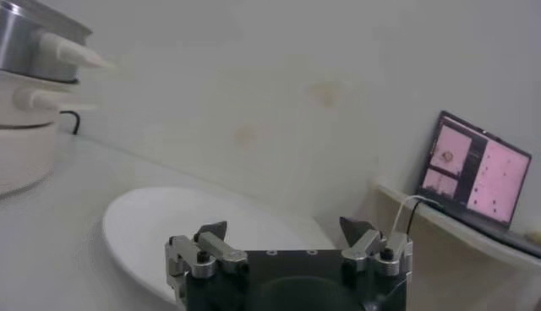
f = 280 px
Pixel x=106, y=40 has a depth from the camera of 620 millimetres.
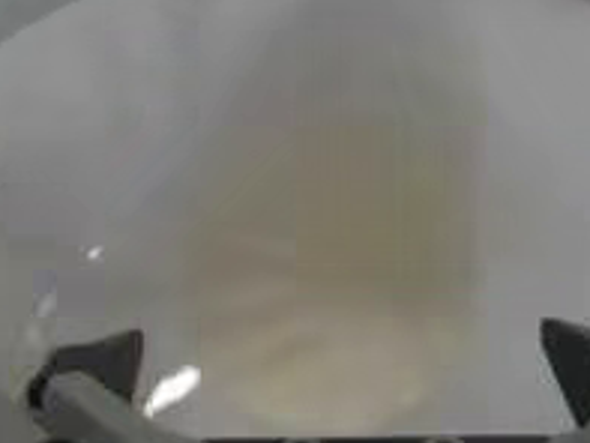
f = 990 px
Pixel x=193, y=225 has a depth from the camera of 256 millimetres.
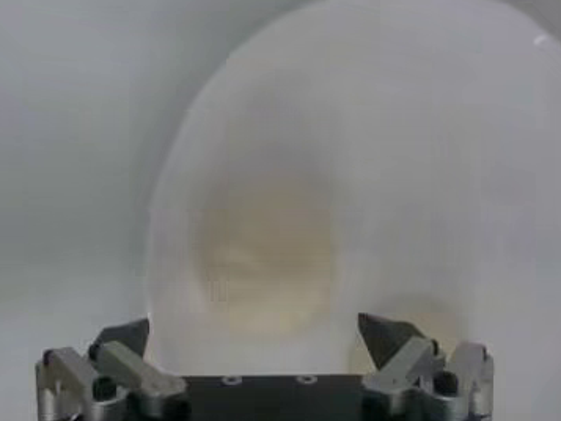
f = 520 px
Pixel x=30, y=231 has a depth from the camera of 262 millimetres.
